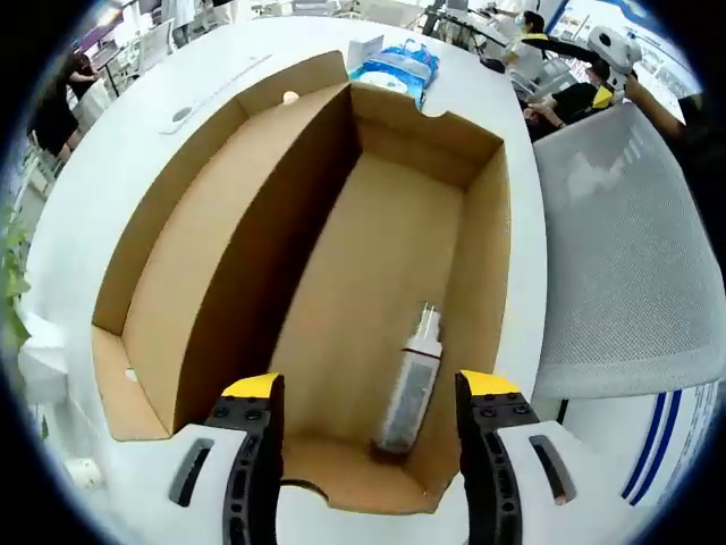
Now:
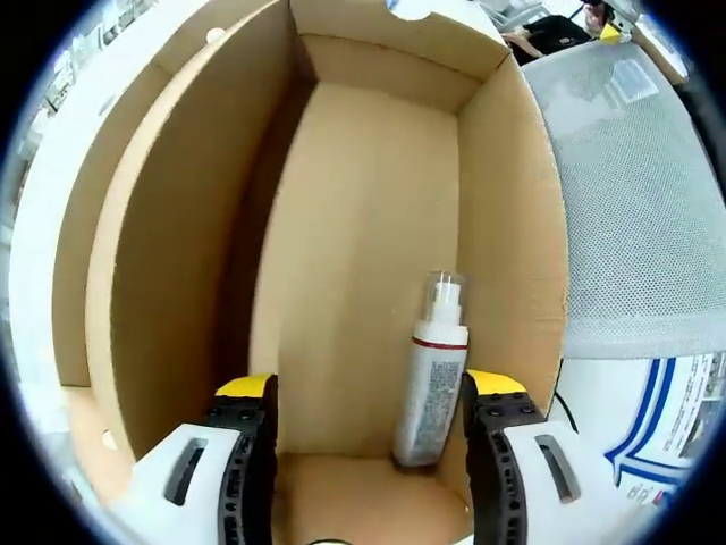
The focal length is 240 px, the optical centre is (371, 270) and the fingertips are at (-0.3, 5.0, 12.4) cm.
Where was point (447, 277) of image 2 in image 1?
[431, 306]
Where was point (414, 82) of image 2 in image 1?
[432, 161]
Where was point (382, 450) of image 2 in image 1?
[364, 434]
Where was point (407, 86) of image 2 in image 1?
[427, 164]
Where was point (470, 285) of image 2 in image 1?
[449, 315]
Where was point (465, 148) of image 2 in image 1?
[465, 215]
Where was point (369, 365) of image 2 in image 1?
[366, 366]
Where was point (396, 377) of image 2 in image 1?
[385, 377]
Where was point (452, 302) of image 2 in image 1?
[432, 324]
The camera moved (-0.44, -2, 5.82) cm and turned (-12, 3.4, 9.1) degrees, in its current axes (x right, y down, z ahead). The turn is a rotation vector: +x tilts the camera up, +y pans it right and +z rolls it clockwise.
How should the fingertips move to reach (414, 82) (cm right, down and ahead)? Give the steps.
Match in image 1: (432, 161)
Lens distortion: too large to triangulate
Estimated depth ~ 14.4 cm
Right of the camera ~ 3.4 cm
Down from the camera ~ -14.8 cm
From the fingertips = (right, down, depth) - fingertips = (3.4, -14.8, 14.4) - (-0.3, 5.0, 12.4) = (3.7, -19.8, 2.0) cm
Between the fingers? no
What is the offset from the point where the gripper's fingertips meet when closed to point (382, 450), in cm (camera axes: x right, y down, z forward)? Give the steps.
Match in image 1: (364, 434)
Lens distortion: large, but it has little effect on this depth
Corrected for the turn = (364, 434) rotated by (12, -3.4, -9.1) degrees = (371, 369)
Shift in y = 369 - 450 = -81 px
Pixels from centre = 369 - 270 = 99 px
Depth = (focal length * move down - pixels from centre * move ahead) / shift = (240 * (-2) - 99 * 5.82) / (-81) = (-480 - 576.18) / (-81) = -1056.18 / (-81) = 13.0 cm
Right of the camera ~ 0.8 cm
Down from the camera ~ 12.3 cm
From the fingertips = (right, down, depth) - fingertips = (0.8, 12.3, 13.0) - (-0.3, 5.0, 12.4) = (1.1, 7.3, 0.6) cm
Between the fingers? no
